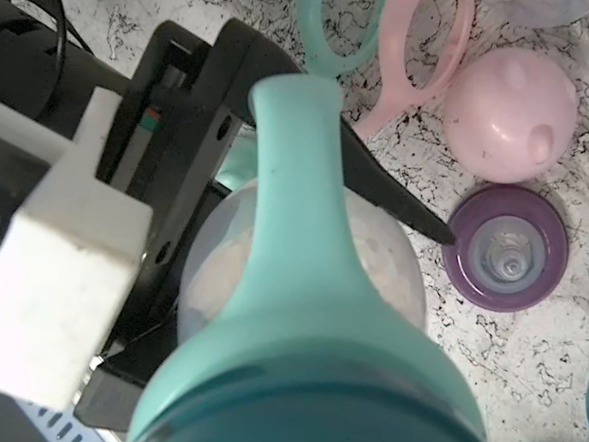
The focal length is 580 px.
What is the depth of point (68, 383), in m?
0.100
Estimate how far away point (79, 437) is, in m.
0.416
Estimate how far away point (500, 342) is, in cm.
34.4
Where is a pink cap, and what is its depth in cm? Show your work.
Pixel: (511, 100)
Edges: (443, 115), (577, 115)
Apparent size = 577 - 443 = 134 px
Actual size ≈ 6.4 cm
Depth = focal length × actual size / apparent size = 580 × 6.4 / 134 = 27.7 cm
